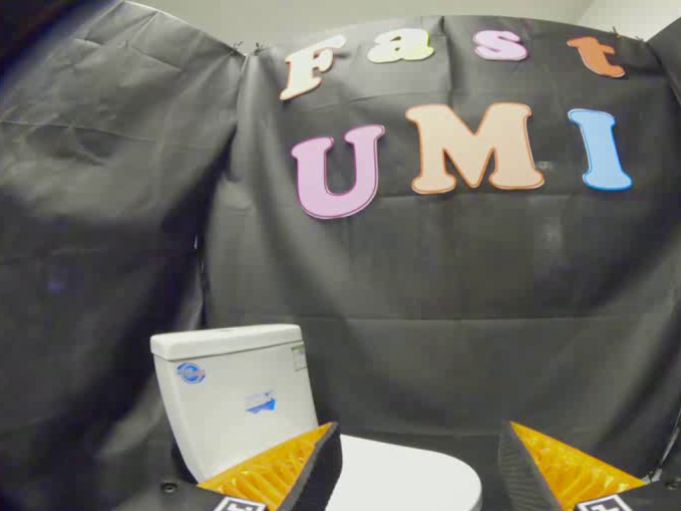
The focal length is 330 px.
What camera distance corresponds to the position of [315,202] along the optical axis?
37.00 inches

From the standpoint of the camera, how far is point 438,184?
30.40 inches

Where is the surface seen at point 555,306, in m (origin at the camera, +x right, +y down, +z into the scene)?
(0.507, 0.130, 0.653)

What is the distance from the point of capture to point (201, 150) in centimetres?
99.4

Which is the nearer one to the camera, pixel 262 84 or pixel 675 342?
pixel 675 342

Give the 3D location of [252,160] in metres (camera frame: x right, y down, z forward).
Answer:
(-0.319, -0.377, 1.070)

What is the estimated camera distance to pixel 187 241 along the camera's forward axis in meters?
0.976

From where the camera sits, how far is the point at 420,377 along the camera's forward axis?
74.6 centimetres

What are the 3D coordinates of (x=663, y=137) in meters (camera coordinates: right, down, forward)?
(0.871, -0.471, 0.545)

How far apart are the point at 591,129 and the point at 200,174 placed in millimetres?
1165

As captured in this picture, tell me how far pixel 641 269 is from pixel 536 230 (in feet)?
1.054

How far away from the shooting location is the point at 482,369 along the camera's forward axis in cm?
68.9

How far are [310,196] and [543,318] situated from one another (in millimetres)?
736

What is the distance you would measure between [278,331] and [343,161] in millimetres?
556

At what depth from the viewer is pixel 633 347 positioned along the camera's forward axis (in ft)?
1.765

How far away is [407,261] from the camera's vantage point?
0.811 m

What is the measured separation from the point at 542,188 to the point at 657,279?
0.425 metres

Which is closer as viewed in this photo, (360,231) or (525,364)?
(525,364)

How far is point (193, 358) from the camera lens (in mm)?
514

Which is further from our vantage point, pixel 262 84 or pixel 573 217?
pixel 262 84

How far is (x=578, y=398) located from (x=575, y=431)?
0.104 m
